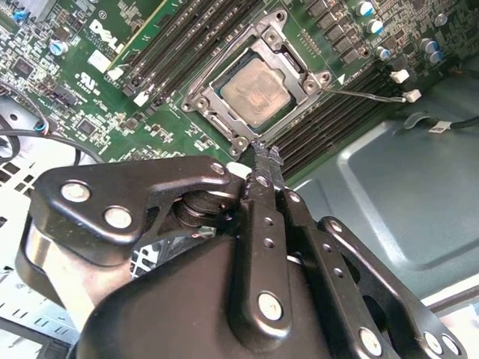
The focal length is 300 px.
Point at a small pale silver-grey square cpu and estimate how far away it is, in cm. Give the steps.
Position in the image: (255, 93)
Endpoints: (238, 71), (276, 113)
Size in pixels = √((276 − 238)² + (113 − 71)²) = 57 px
Real size ≈ 4.3 cm
Distance = focal length × real size ÷ size in pixels = 300 × 4.3 ÷ 57 = 22.6 cm
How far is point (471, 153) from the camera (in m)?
0.18
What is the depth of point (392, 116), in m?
0.24
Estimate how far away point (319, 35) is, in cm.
20.8
